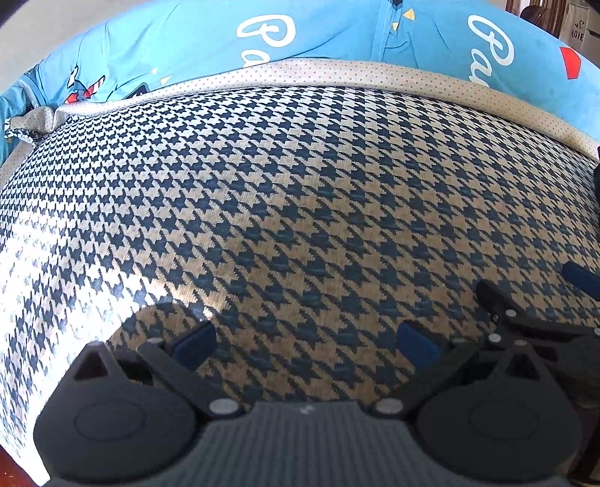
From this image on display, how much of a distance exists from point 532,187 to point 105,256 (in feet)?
1.410

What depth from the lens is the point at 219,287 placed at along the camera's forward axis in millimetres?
186

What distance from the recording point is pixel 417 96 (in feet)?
1.035

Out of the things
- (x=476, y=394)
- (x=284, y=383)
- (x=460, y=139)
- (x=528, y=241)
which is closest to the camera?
(x=476, y=394)

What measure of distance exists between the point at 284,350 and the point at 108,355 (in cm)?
10.8

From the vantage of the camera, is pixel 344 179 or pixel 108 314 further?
pixel 344 179

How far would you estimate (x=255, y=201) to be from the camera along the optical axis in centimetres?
22.3

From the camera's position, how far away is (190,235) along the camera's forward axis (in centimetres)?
20.9

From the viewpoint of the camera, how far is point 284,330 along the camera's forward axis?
17.1 centimetres

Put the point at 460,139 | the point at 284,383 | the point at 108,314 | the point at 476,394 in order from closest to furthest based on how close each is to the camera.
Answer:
the point at 476,394, the point at 284,383, the point at 108,314, the point at 460,139

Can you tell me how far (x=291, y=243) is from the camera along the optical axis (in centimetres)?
20.3

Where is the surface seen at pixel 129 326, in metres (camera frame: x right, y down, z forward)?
(-0.128, 0.049, 0.169)

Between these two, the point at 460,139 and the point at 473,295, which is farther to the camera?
the point at 460,139

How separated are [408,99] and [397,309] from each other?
0.281m

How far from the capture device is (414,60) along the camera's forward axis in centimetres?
29.5

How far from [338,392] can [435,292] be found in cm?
9.5

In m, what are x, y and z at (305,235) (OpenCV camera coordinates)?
(-0.001, -0.017, 0.206)

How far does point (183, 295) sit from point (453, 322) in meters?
0.188

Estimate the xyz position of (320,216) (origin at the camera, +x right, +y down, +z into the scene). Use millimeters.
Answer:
(11, -32, 213)

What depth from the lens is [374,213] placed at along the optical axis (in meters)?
0.213

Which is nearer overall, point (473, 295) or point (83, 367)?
point (83, 367)

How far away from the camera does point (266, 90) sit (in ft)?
1.066

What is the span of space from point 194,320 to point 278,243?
0.266ft
